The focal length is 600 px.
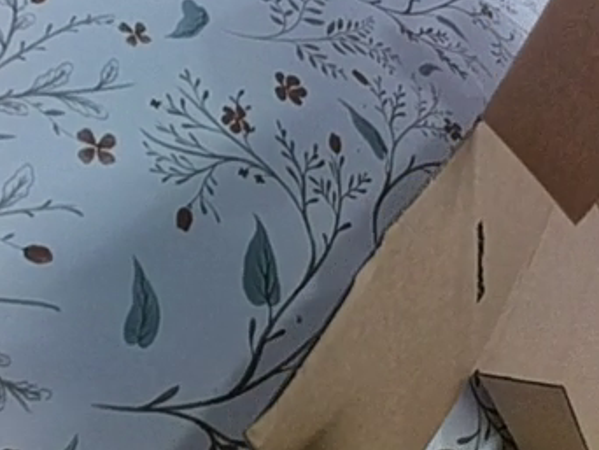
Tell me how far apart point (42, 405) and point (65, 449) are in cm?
1.3

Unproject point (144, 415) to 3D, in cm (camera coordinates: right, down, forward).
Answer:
(-4.1, 5.2, 15.3)

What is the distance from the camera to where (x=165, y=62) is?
0.687 ft

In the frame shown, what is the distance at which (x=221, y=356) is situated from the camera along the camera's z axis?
0.572 feet

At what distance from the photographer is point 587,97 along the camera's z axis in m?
0.124

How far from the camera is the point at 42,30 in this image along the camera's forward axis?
0.184m

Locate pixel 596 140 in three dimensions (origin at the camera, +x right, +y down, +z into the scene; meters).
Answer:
(0.069, -0.018, 0.127)

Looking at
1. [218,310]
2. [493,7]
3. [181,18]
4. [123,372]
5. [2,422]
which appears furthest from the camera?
[493,7]

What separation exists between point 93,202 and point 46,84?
1.72 inches

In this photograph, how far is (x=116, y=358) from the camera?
15.5 cm

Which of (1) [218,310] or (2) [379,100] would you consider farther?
(2) [379,100]

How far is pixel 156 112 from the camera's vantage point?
197mm

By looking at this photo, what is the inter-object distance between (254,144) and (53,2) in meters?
0.091

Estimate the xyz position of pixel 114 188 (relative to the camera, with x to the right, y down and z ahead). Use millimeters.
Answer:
(-56, -11, 176)

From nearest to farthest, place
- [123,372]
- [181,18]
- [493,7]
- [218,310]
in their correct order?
[123,372]
[218,310]
[181,18]
[493,7]

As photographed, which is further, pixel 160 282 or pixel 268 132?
pixel 268 132

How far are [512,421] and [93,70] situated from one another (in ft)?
0.630

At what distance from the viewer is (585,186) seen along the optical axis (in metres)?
0.133

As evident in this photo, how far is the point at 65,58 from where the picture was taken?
7.26 inches

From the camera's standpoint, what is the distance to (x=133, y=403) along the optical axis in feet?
0.501

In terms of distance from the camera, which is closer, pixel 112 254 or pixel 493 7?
pixel 112 254

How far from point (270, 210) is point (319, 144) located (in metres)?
0.044

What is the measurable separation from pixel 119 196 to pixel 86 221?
0.047 ft
